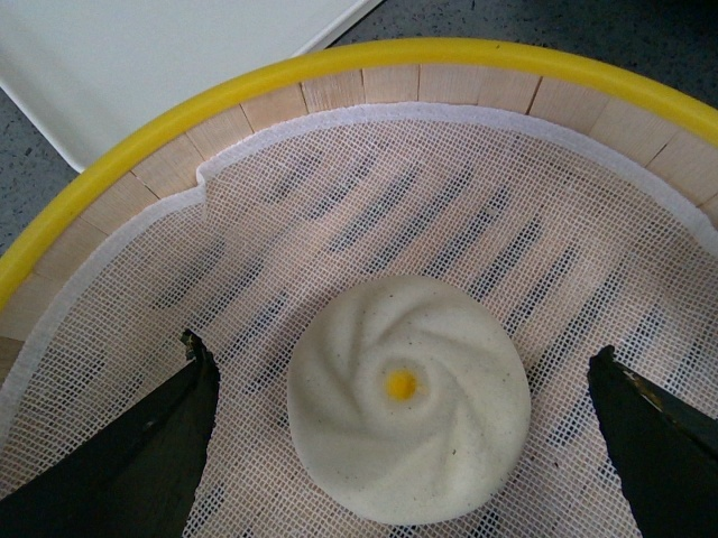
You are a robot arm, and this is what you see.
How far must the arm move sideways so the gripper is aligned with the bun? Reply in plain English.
For the fingers to line up with the bun, the hand should shift 0.001 metres to the right.
